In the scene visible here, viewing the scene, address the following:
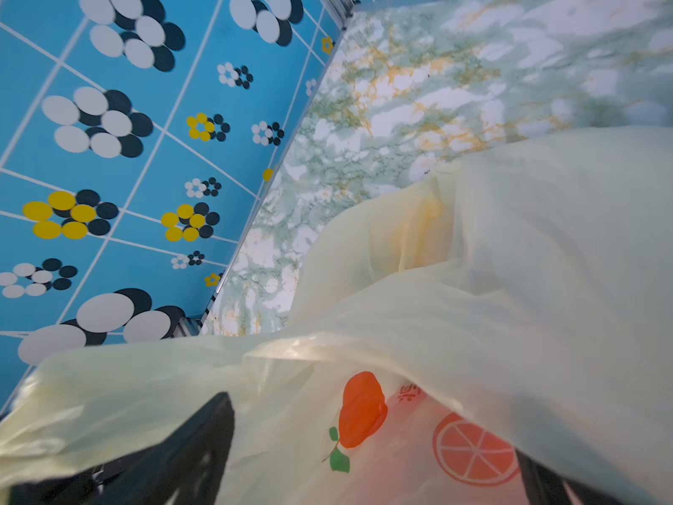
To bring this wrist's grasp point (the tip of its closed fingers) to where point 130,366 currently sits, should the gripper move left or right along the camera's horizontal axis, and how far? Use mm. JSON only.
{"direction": "left", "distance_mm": 103}

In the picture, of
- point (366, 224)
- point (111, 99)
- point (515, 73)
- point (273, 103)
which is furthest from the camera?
point (273, 103)

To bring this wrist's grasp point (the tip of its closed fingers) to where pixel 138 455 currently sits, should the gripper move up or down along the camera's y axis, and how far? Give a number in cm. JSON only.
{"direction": "down", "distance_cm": 5.2}

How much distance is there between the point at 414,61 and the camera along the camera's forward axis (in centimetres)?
42.4

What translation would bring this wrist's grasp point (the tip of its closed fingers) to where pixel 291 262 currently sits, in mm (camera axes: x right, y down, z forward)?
(-82, -33, 395)

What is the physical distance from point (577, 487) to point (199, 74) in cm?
64.4

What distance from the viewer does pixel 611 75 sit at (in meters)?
0.251

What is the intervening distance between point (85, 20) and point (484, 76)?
54.3 cm

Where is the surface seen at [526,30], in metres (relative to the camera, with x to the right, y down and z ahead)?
(0.237, -0.260, 0.319)

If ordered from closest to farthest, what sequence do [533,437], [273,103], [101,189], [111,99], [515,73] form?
[533,437] < [515,73] < [111,99] < [101,189] < [273,103]

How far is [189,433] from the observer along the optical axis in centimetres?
7.7

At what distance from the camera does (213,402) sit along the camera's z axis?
0.089 metres

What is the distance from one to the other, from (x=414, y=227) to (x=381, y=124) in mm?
241

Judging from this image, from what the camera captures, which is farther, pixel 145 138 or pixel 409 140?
pixel 145 138

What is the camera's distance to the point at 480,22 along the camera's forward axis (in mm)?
364

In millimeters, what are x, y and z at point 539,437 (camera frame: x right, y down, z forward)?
(56, 48, 73)

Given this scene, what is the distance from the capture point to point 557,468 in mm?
65

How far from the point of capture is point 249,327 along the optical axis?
0.520 m

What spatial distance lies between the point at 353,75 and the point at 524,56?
0.939 ft

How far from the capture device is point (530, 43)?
312mm

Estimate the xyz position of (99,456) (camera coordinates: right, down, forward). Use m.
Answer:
(-0.089, 0.072, 0.121)

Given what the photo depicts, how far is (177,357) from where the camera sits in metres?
0.156

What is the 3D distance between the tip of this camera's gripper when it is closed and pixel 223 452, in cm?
4.7

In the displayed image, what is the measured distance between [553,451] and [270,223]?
530 mm

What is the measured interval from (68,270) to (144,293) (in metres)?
0.118

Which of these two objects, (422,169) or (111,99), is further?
(111,99)

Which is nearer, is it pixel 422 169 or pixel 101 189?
pixel 422 169
